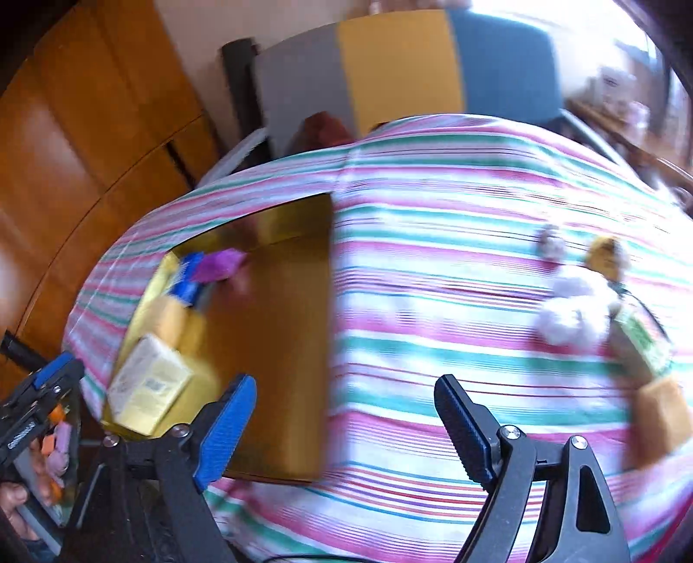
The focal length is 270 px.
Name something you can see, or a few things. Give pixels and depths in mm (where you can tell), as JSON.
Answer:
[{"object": "tan block", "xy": [662, 415]}, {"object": "small brown-yellow toy", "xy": [604, 256]}, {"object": "green-labelled packet", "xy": [641, 341]}, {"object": "white plush toy", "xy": [571, 312], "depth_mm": 158}]

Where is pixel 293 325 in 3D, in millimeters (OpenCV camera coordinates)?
(-50, 23, 255)

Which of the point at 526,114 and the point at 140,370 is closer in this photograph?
the point at 140,370

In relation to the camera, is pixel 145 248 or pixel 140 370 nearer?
pixel 140 370

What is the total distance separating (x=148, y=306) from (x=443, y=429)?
36.3 centimetres

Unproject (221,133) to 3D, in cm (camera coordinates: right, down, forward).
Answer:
(-70.0, -96.1, 117.2)

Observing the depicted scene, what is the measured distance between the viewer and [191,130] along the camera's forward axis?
0.987 m

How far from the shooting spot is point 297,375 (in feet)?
0.729

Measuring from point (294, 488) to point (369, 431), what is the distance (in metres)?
0.074

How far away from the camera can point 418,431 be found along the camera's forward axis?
0.170 meters

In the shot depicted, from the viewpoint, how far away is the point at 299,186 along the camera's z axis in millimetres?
412

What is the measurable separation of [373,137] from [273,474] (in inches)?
20.50

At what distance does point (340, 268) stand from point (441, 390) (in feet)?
0.644

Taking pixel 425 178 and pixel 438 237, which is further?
pixel 425 178

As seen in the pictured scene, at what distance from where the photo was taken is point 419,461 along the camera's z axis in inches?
6.14

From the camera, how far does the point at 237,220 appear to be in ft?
1.015

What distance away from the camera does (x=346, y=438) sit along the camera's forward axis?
178mm

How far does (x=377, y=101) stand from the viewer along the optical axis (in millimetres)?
706
